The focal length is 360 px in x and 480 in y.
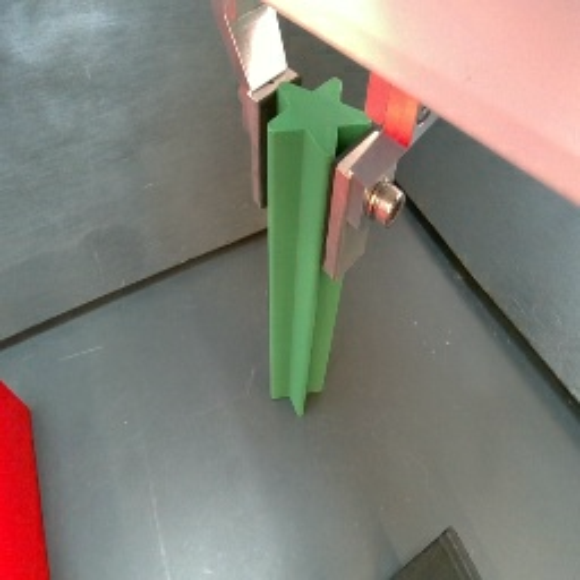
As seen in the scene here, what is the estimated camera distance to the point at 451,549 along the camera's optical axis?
155 millimetres

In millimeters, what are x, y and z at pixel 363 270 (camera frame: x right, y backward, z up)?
(64, -283, 13)

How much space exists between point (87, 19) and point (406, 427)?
0.987 feet

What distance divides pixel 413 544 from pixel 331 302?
0.110 metres

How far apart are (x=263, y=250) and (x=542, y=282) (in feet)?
0.657

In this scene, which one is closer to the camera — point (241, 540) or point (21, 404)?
point (241, 540)

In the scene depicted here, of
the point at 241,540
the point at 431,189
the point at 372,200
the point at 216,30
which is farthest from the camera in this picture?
the point at 431,189

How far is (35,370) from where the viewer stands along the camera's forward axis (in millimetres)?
246

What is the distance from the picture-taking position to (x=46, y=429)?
22.4 centimetres

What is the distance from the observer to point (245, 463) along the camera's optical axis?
21.2cm

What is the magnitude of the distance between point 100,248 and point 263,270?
12.3 cm

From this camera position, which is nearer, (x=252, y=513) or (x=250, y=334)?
(x=252, y=513)

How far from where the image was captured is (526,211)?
247 millimetres

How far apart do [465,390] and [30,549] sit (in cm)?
25.7

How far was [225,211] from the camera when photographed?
0.288 m

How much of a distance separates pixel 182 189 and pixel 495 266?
9.36 inches

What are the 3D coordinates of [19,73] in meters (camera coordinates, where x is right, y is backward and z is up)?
(-0.180, -0.239, 0.112)

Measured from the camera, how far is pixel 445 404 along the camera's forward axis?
227mm

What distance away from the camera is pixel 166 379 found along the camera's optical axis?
24.0 cm

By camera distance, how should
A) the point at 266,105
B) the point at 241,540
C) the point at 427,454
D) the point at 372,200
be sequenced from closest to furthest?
the point at 372,200 < the point at 266,105 < the point at 241,540 < the point at 427,454

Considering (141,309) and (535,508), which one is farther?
(141,309)

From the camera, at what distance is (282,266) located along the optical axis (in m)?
0.157

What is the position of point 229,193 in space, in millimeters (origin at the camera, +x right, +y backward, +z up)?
(-43, -287, 60)
